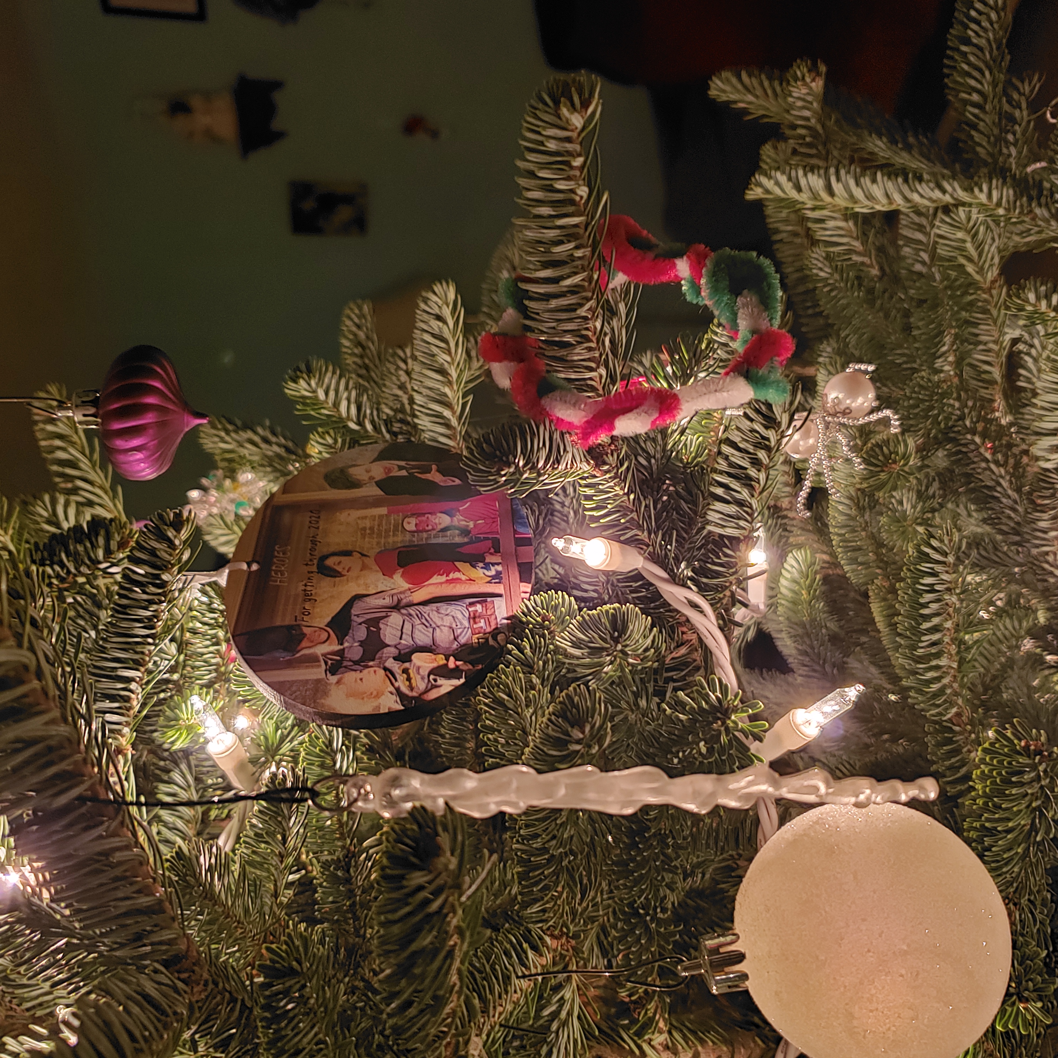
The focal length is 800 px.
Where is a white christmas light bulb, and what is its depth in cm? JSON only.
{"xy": [806, 723], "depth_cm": 20.8}
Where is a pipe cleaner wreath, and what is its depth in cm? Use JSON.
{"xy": [641, 400], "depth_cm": 19.7}
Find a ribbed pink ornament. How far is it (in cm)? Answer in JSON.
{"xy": [143, 413], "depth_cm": 24.0}
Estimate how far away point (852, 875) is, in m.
0.169
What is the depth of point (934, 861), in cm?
17.0
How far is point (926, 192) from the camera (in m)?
0.216
